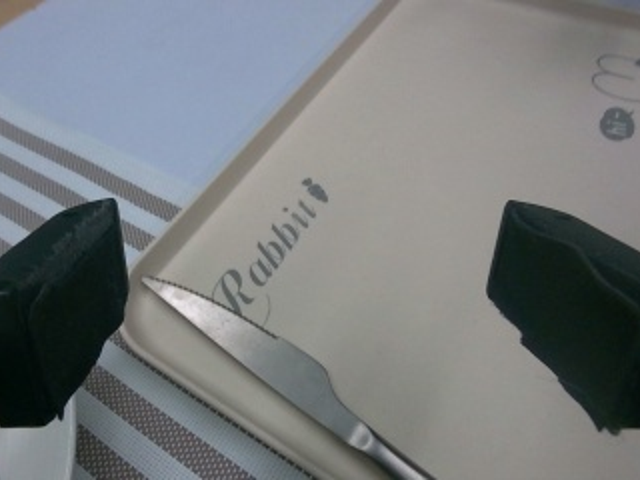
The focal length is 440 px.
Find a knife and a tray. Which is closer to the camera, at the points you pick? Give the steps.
Knife: at (273, 359), depth ~ 19.3 cm
Tray: at (471, 115), depth ~ 27.7 cm
Depths: 19.3 < 27.7
Answer: knife
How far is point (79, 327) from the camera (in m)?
0.08
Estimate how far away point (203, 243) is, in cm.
22.9
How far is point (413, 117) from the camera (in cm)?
27.8
